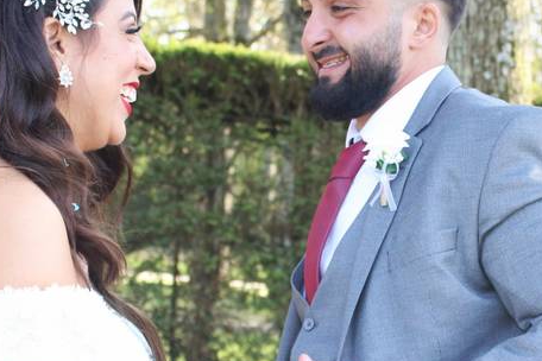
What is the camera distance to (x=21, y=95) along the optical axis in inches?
99.4

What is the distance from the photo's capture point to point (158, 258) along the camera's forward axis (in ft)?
26.0

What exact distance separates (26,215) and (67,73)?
0.48m

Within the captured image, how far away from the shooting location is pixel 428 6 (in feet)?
9.46

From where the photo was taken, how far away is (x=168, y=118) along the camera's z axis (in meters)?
7.81

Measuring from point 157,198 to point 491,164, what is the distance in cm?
554

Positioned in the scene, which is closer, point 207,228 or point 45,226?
point 45,226

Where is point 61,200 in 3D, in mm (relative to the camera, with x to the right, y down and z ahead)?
(-474, 44, 2401)

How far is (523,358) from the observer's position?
2.30 metres

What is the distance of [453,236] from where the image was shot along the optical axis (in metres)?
2.49

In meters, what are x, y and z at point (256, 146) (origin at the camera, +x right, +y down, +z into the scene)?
(-0.11, -0.25, 7.98)

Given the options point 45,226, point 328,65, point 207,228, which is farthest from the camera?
point 207,228

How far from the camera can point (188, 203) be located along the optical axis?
783cm

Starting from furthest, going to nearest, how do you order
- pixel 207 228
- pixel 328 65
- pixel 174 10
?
pixel 174 10, pixel 207 228, pixel 328 65

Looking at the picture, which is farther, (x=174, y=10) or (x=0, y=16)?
(x=174, y=10)

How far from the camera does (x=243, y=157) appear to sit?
26.2ft

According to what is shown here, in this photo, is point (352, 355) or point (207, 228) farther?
point (207, 228)

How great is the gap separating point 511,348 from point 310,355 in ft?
1.76

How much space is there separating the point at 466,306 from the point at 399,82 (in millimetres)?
700

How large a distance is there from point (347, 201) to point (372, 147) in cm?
20

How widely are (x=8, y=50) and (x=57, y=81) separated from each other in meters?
0.14

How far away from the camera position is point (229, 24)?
18502 millimetres

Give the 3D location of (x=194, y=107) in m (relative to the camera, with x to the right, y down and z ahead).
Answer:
(-0.56, -0.54, 7.81)
